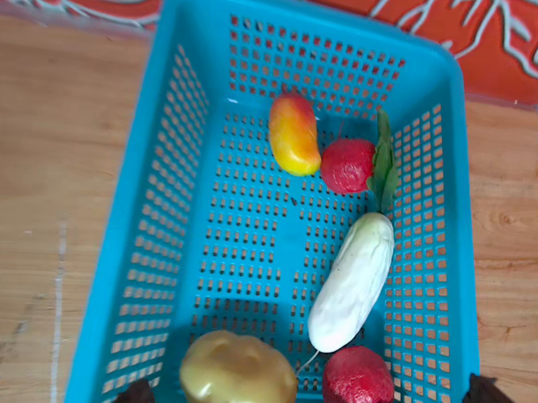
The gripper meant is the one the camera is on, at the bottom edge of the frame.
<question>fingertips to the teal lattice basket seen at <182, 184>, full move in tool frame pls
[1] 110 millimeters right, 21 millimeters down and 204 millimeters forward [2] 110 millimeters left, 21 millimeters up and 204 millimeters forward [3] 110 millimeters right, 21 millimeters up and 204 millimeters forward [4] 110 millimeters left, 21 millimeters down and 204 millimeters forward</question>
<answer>4</answer>
